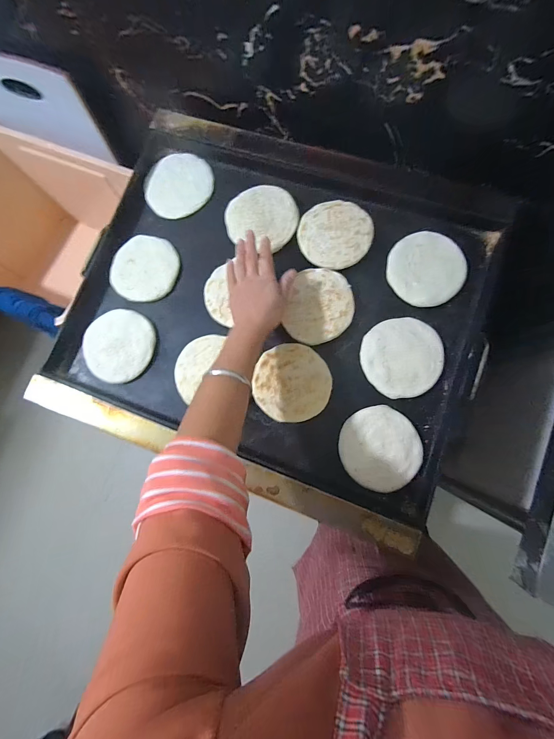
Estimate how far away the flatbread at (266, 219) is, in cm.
54.5
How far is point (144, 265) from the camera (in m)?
0.554
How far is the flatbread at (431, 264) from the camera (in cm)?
51.2
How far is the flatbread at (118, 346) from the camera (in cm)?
54.3
